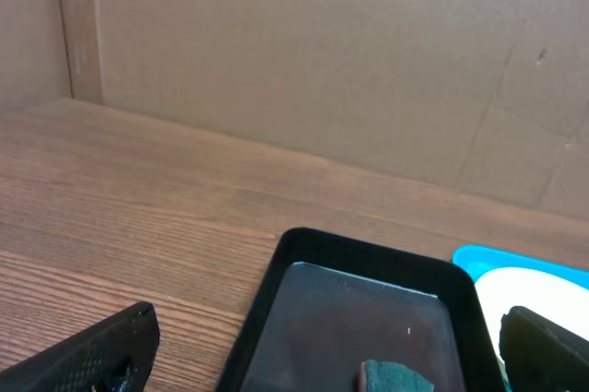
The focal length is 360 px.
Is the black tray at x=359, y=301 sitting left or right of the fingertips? Hmm, right.
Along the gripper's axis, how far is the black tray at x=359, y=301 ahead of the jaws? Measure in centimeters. Still 19.1 centimeters.
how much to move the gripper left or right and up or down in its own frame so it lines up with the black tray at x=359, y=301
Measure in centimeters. Go 2.8 centimeters to the right and 16.7 centimeters down.
